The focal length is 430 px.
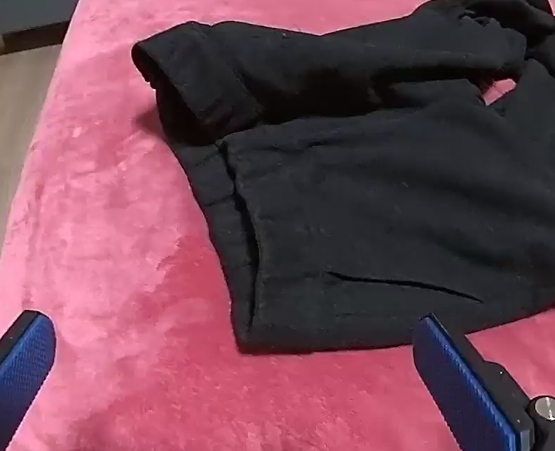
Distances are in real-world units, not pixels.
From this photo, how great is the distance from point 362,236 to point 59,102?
35.1 cm

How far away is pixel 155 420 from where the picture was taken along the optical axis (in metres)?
0.224

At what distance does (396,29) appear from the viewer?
16.91 inches

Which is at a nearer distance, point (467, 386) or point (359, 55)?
point (467, 386)

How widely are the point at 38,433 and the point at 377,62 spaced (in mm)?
386

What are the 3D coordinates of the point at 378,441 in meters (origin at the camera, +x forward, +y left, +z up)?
(0.228, -0.062, -0.129)

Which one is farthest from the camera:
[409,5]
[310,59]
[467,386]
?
[409,5]

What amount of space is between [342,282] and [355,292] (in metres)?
0.011

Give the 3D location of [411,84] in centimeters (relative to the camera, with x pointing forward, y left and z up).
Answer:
(37.9, -13.1, 13.1)

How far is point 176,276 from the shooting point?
0.288 m

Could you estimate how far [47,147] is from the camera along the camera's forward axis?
36.4 centimetres

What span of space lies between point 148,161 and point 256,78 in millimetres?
118

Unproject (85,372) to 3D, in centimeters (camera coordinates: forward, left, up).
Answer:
(23.6, 11.6, -9.4)

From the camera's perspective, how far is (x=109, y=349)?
248 millimetres

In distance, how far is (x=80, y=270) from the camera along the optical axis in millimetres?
286

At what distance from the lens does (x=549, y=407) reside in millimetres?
71

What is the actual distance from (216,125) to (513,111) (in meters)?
0.312

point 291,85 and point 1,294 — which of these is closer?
point 1,294

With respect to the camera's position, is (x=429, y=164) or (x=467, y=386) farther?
(x=429, y=164)

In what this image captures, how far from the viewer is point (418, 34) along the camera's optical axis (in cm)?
41.5

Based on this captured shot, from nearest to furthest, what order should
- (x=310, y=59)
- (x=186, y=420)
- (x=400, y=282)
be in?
(x=186, y=420) < (x=400, y=282) < (x=310, y=59)

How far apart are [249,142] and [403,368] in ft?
0.684

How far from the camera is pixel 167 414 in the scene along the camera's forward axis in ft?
0.750
